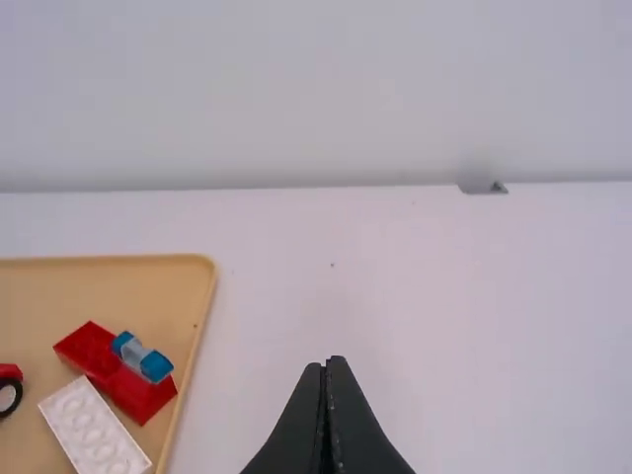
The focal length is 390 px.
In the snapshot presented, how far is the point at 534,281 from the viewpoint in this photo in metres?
0.385

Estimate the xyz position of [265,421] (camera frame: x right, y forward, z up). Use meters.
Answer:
(-0.042, 0.268, -0.126)

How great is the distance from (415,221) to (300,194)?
6.26 inches

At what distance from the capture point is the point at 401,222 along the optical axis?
0.473 metres

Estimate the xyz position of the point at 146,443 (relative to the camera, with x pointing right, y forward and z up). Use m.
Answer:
(-0.118, 0.252, -0.134)

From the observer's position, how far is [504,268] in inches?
15.87

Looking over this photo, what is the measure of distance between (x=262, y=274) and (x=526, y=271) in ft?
0.899

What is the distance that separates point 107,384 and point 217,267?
161 mm

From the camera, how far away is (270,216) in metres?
0.483

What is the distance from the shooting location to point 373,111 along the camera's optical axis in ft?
1.733

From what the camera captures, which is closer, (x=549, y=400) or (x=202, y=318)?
(x=549, y=400)

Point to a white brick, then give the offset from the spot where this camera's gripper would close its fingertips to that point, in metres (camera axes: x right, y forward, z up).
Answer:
(95,427), offset (-0.148, 0.151, -0.086)

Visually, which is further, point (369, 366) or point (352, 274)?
point (352, 274)

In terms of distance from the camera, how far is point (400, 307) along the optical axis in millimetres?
357

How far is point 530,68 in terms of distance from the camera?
1.651 ft

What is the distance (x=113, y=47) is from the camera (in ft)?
1.547

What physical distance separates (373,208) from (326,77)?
18.2cm

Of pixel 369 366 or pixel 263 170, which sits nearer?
pixel 369 366
